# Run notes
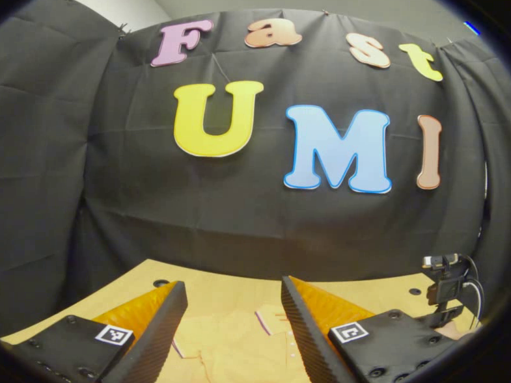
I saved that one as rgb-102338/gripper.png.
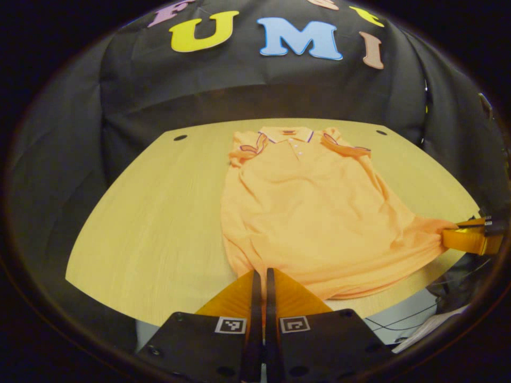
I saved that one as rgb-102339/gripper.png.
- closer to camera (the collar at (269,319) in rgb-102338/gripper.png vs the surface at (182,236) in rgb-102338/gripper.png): the collar at (269,319) in rgb-102338/gripper.png
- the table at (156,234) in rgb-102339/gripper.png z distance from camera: 26.4 cm
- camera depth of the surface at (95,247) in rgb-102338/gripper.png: 80.9 cm
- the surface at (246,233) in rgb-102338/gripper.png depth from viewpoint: 71.9 cm
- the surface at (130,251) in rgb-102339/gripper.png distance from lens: 23.3 cm
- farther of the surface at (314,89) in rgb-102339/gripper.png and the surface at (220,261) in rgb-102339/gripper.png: the surface at (314,89) in rgb-102339/gripper.png
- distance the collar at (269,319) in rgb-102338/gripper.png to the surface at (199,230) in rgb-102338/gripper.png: 44.1 cm
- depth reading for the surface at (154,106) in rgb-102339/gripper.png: 65.4 cm
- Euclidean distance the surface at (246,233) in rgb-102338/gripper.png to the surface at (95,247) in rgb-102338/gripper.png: 80.7 cm
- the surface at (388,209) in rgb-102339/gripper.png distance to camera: 25.2 cm
